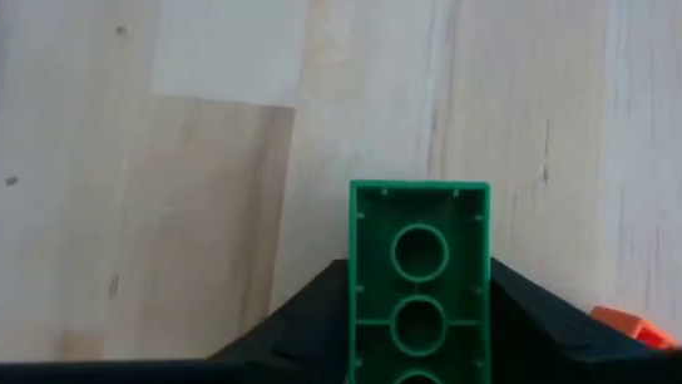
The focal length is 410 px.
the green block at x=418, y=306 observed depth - 9 centimetres
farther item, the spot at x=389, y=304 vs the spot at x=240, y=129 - the spot at x=240, y=129
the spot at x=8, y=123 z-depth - 12 centimetres
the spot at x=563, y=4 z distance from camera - 11 centimetres
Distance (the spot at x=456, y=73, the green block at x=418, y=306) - 7 centimetres
